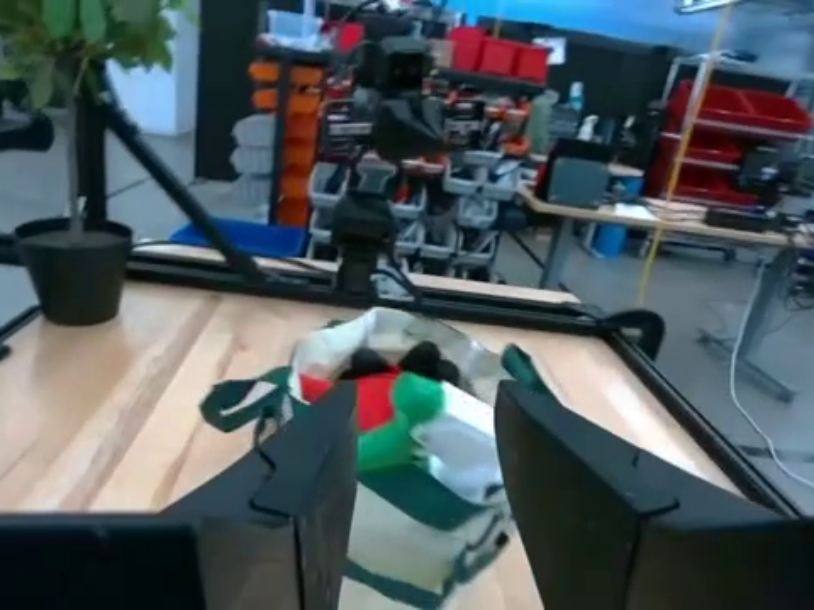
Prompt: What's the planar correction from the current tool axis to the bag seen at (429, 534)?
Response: Right 1.6 cm; down 12.3 cm

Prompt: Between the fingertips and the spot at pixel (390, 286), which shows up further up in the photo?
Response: The spot at pixel (390, 286)

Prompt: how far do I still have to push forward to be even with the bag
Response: 9.6 cm

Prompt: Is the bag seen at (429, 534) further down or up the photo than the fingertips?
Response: Down

